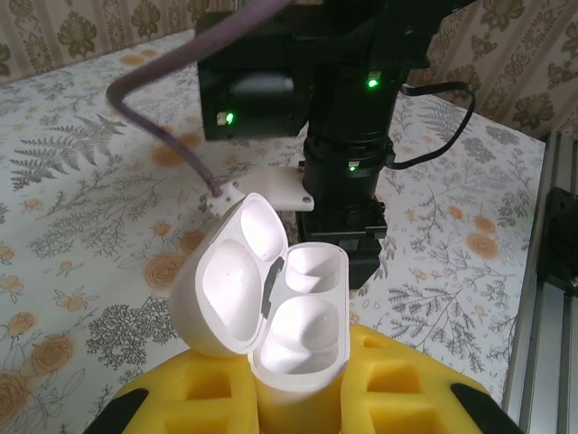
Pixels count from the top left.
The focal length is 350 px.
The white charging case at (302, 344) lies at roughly 8.0 centimetres from the camera.
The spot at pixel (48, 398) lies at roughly 24.7 centimetres from the camera.
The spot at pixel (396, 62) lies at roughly 18.5 centimetres from the camera.
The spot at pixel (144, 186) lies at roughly 40.0 centimetres from the camera.
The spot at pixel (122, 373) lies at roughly 26.5 centimetres from the camera.
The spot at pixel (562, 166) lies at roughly 58.2 centimetres from the camera.
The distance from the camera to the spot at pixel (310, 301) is 8.7 centimetres.
